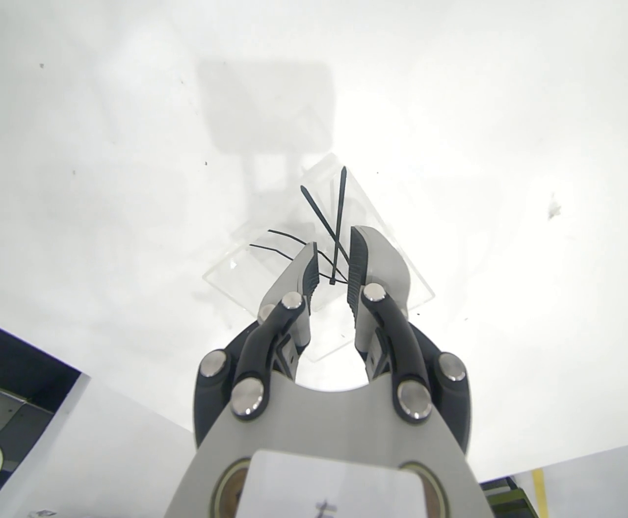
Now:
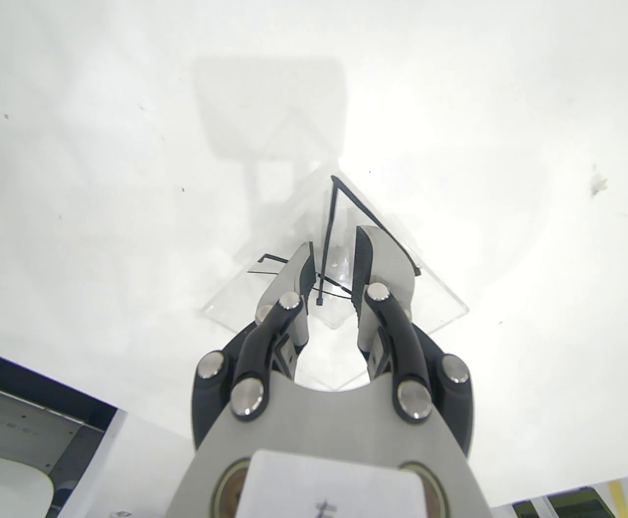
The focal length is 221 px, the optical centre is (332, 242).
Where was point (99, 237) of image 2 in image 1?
[110, 202]
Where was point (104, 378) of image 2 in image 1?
[88, 345]
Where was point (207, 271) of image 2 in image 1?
[211, 244]
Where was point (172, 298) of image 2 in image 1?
[172, 268]
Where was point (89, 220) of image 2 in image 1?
[103, 184]
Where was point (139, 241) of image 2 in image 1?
[150, 209]
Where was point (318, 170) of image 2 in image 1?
[323, 162]
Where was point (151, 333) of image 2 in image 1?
[145, 301]
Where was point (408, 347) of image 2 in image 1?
on the gripper
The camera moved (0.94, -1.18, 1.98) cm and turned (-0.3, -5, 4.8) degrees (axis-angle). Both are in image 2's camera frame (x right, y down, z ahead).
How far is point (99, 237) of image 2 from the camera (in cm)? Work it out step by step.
In image 1: (110, 202)
Lens distortion: small
Without the rotation = (110, 202) rotated by (0.3, 5, -4.8) degrees = (143, 220)
Disparity in x = 143 - 99 = 44 px
Pixels from centre = 143 - 332 = -189 px
Depth = (focal length · move right - pixels from centre · move ahead) / disparity = (221 · 0.94 - (-189) · 1.98) / 44 = (207.74 - (-374.22)) / 44 = 581.96 / 44 = 13.2 cm
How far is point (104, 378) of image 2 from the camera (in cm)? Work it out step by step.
In image 1: (88, 345)
Lens distortion: small
Without the rotation = (88, 345) rotated by (0.3, 5, -4.8) degrees = (136, 353)
Disparity in x = 136 - 104 = 32 px
Pixels from centre = 136 - 332 = -196 px
Depth = (focal length · move right - pixels from centre · move ahead) / disparity = (221 · 0.94 - (-196) · 1.98) / 32 = (207.74 - (-388.08)) / 32 = 595.82 / 32 = 18.6 cm
